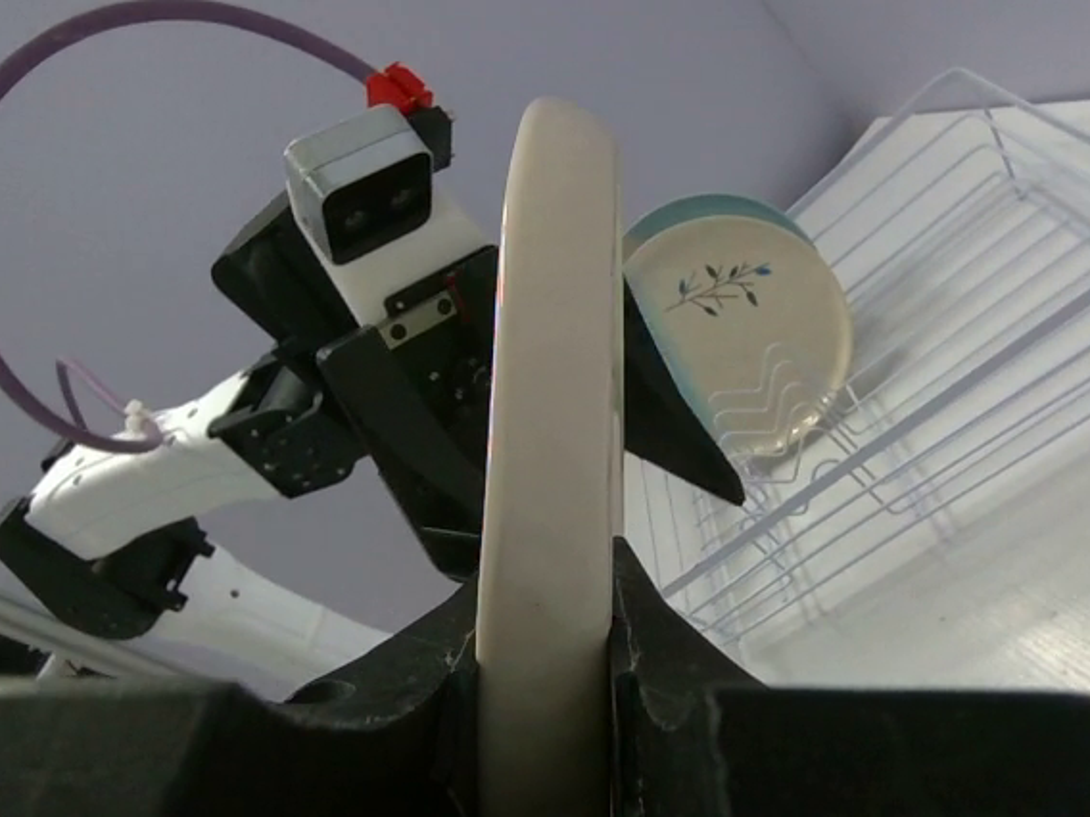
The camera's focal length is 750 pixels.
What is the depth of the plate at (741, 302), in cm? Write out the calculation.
Real size ≈ 20.8 cm
Edge pixels: (700, 218), (807, 432)
Size in pixels = √((807 − 700)² + (432 − 218)²) = 239 px
Distance = focal length × real size / size in pixels = 750 × 20.8 / 239 = 65.3 cm
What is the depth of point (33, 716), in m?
0.032
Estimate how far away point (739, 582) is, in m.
0.618
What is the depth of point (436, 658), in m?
0.083
